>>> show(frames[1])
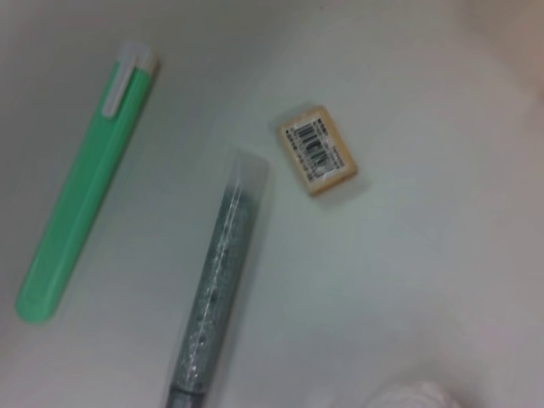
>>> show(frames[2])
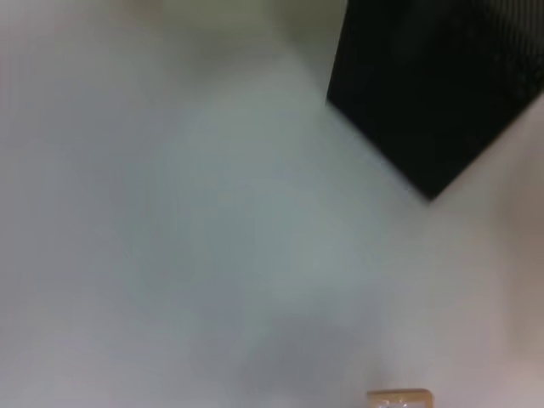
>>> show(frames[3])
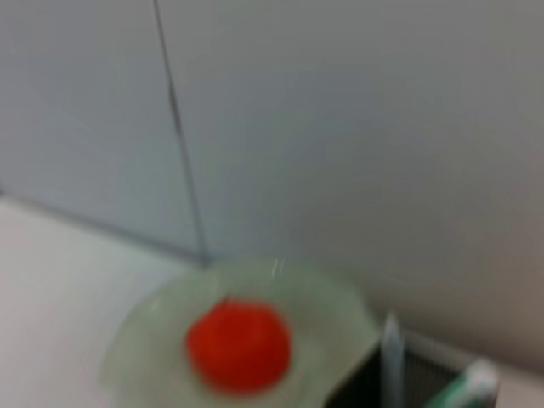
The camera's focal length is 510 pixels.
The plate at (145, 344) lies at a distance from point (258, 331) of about 9 cm.
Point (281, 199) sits 52 cm from the camera.
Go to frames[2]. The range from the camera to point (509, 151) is 25 cm.
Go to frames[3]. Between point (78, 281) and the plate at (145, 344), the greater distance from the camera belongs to point (78, 281).
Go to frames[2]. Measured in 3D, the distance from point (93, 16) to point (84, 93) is 4 cm.
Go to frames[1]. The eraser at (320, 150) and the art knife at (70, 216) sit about 11 cm from each other.
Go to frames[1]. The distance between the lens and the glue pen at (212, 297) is 20 cm.
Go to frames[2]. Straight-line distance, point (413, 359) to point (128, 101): 18 cm.
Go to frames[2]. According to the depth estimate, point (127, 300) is 22 cm from the camera.
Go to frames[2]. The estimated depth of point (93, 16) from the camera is 26 cm.
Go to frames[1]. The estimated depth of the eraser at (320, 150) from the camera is 21 cm.
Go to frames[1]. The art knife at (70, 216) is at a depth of 22 cm.
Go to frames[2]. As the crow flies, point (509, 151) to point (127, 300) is 19 cm.
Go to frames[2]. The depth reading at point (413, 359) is 22 cm.
